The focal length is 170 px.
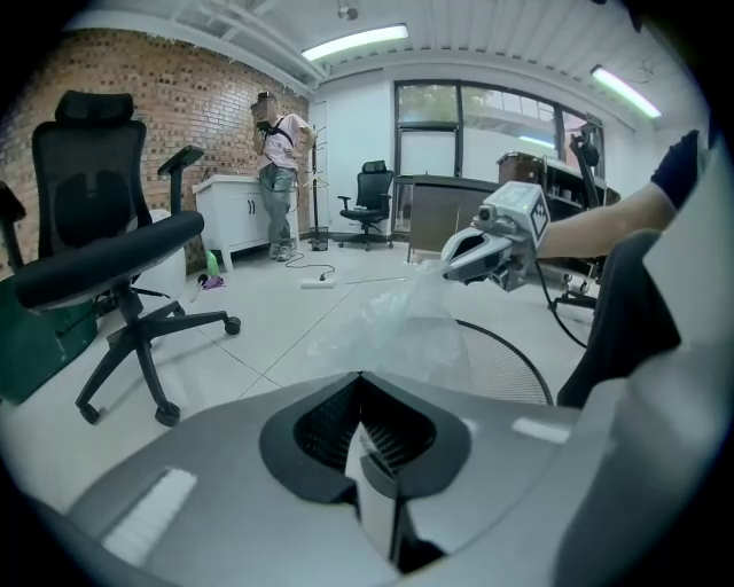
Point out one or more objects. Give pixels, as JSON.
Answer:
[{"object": "film", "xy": [401, 326]}]

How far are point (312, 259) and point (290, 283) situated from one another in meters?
0.595

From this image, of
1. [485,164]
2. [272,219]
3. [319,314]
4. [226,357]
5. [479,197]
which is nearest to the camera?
[226,357]

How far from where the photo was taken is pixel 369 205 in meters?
2.141

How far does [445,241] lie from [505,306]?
2.414 ft

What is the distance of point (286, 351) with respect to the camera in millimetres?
533

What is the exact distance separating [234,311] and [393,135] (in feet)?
9.657

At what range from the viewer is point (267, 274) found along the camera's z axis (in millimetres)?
1206

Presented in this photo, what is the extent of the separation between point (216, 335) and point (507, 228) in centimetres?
90.9

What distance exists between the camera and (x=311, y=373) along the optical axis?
46.1cm

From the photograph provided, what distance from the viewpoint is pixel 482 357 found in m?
0.509

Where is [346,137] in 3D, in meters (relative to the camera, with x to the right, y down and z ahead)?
(-0.221, -2.309, 2.059)

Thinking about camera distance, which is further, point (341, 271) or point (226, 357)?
point (341, 271)

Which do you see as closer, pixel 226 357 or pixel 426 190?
pixel 226 357

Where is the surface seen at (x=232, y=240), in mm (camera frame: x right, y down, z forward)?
(-1102, -443, 1243)

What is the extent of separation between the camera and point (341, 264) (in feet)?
4.801

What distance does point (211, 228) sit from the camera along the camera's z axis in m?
1.171

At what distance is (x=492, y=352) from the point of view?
0.525 metres
